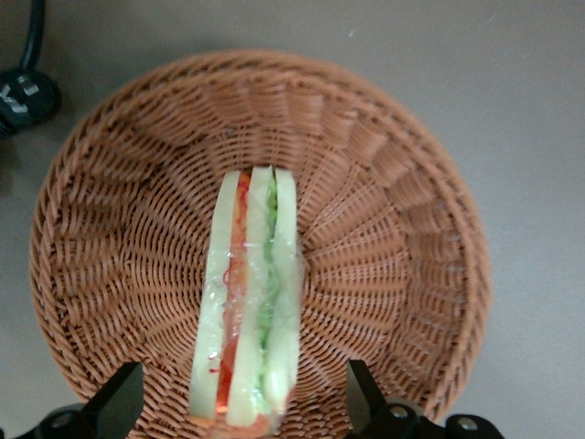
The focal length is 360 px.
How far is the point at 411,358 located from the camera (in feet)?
0.808

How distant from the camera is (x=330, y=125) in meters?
0.222

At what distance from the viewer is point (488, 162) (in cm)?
24.5

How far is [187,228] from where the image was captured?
260mm

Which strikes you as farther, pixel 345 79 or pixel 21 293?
pixel 21 293

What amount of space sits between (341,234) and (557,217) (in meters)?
0.153

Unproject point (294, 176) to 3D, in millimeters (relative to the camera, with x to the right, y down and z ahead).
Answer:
(0, -33, 245)

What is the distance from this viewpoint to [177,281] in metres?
0.268

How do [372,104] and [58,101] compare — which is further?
[58,101]

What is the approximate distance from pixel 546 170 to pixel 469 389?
17.6cm

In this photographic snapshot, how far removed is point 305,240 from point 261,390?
0.110 m

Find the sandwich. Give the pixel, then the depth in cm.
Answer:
[249,301], 18.4 cm

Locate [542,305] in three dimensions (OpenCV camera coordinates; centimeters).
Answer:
(18.4, 6.0, 26.2)

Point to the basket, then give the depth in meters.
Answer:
[402, 229], 0.247 meters

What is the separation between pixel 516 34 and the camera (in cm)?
22.8

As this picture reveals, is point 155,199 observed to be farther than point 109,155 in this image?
Yes

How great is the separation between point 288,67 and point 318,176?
0.076 metres

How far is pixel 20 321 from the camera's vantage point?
0.997 ft

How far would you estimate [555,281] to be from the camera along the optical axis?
0.846 ft
